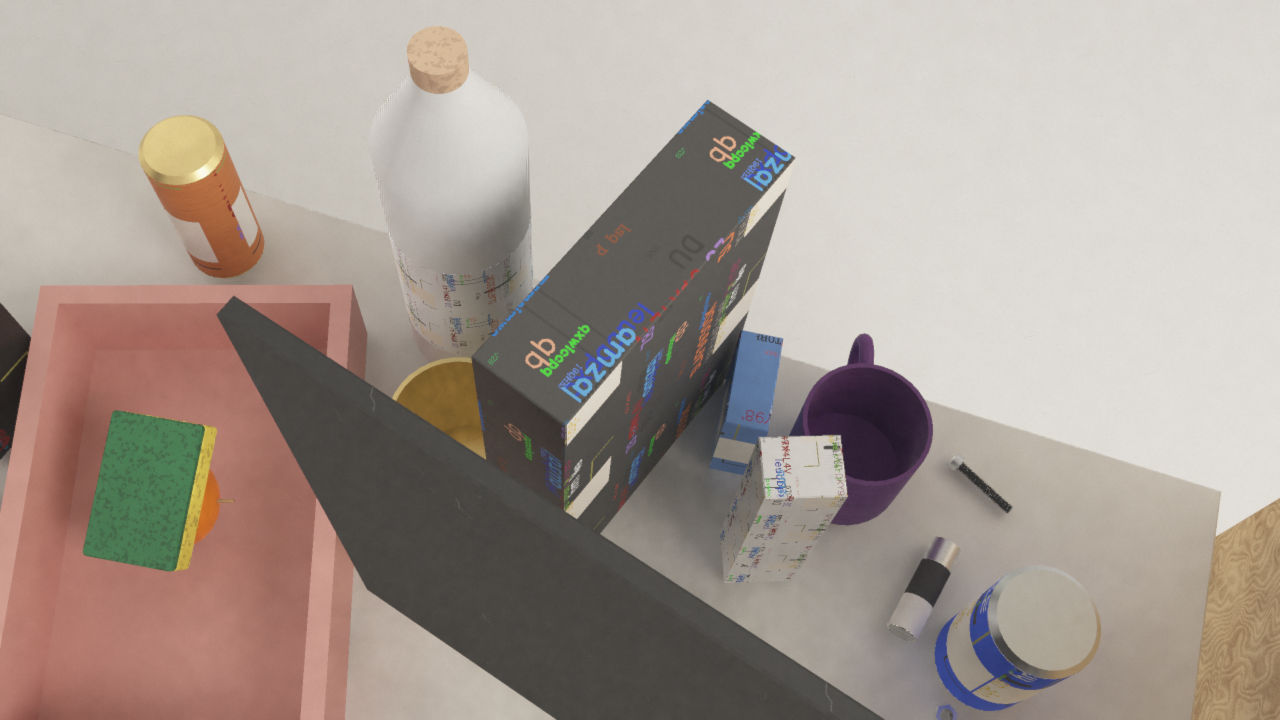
Estimate how far the can located at column 202, row 195 lies from the surface at column 286, row 511 in the physical scene. In cm, please. Reply in plain English. My estimate is 21.4 cm.
Give me the direct distance from the box located at column 746, row 400 to the bottle located at column 454, row 196. In cm, please. Reply in plain English. About 23.8 cm, straight-line.
Is distance camera to the can located at column 202, row 195 smaller than 50 cm? No
